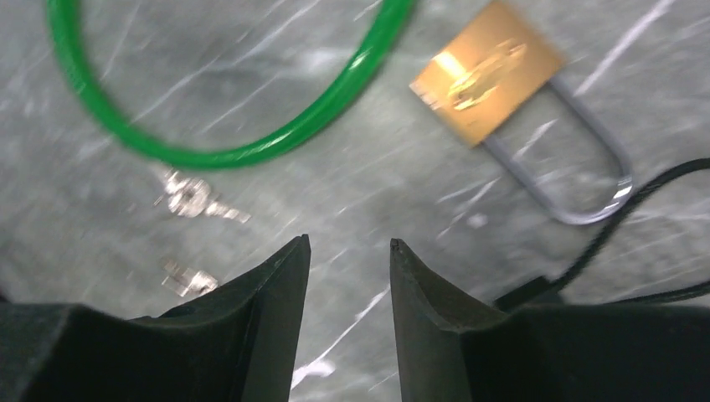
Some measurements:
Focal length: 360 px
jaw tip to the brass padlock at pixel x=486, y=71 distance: 4 inches.
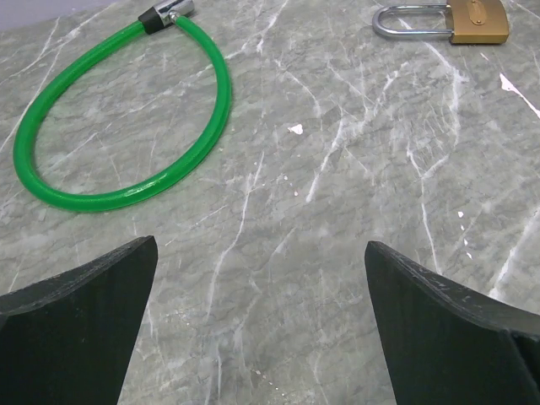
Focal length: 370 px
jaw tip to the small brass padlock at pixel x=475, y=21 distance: 12 inches.
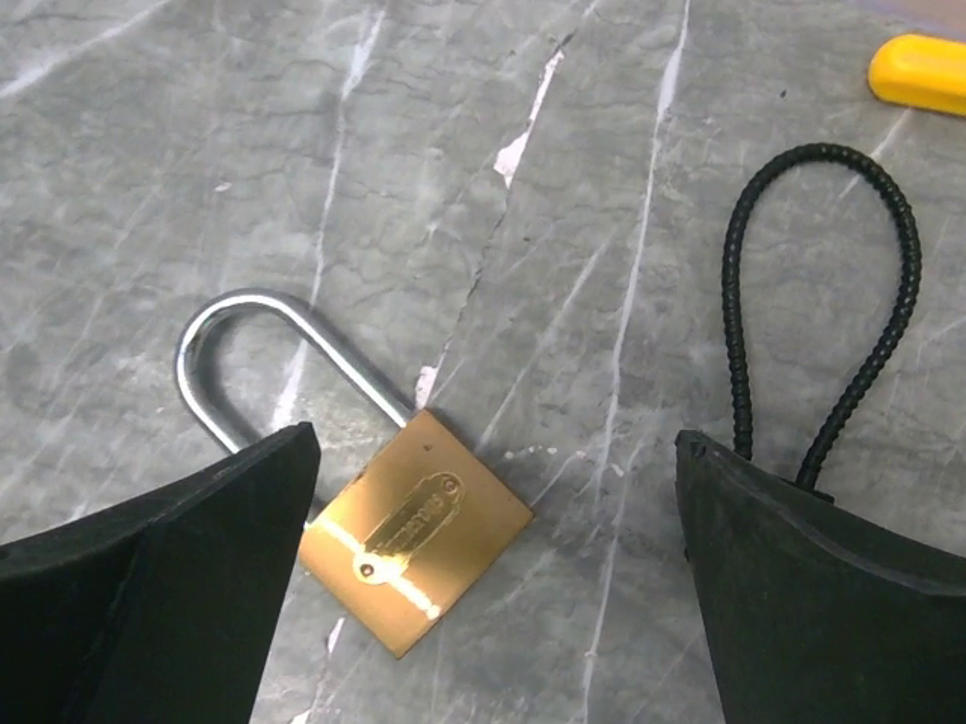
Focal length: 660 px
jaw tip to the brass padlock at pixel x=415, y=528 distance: 2 inches.
